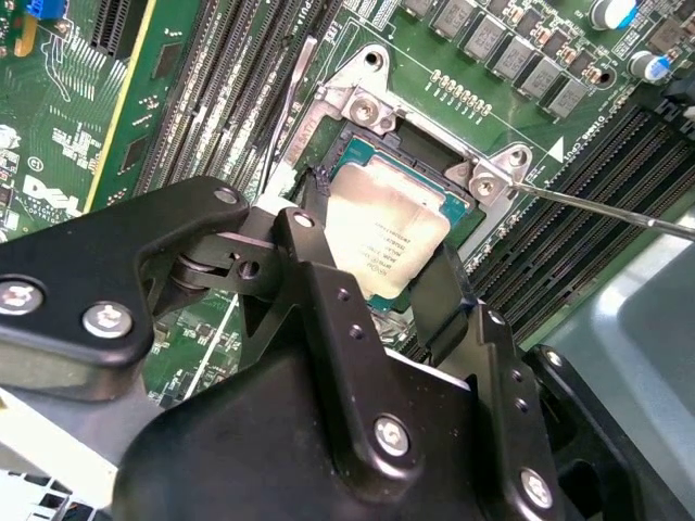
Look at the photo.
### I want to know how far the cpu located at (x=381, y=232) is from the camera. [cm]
14.9 centimetres.

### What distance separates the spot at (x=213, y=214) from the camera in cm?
9.8 centimetres.

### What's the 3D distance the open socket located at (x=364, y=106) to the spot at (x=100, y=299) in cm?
9.4 centimetres.

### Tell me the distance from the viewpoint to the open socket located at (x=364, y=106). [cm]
13.0 centimetres.

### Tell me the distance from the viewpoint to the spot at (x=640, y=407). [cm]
13.5 centimetres.

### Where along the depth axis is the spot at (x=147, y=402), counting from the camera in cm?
6.5 centimetres.

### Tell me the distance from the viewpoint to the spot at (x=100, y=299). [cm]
6.5 centimetres.

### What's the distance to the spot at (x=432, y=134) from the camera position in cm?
13.5 centimetres.

